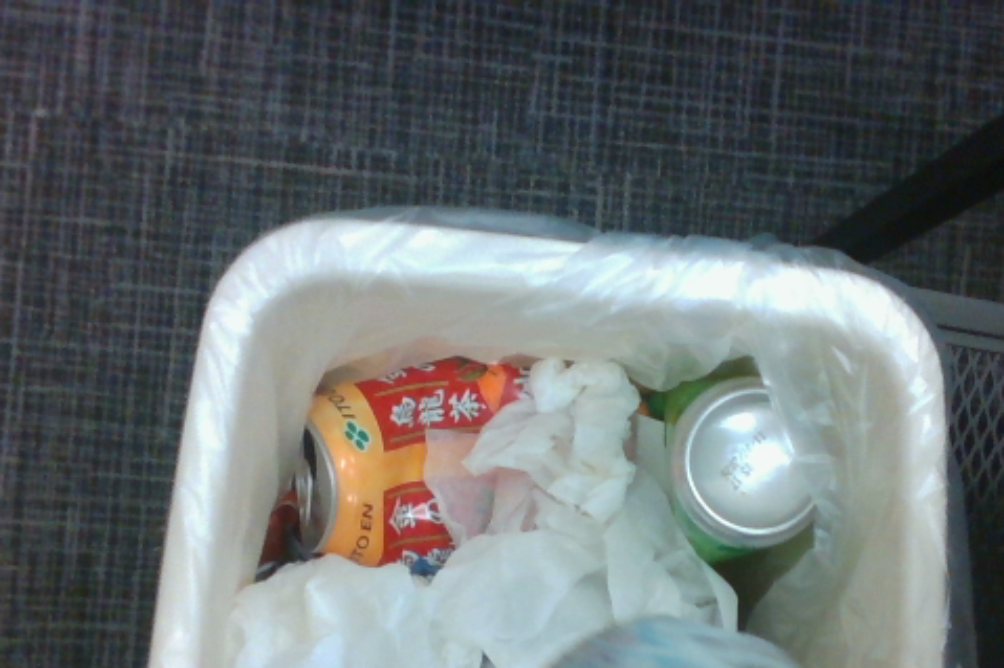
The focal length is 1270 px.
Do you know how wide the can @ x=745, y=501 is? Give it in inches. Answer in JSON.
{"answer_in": 1.7}
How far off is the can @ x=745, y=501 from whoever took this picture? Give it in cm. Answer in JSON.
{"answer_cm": 43.1}
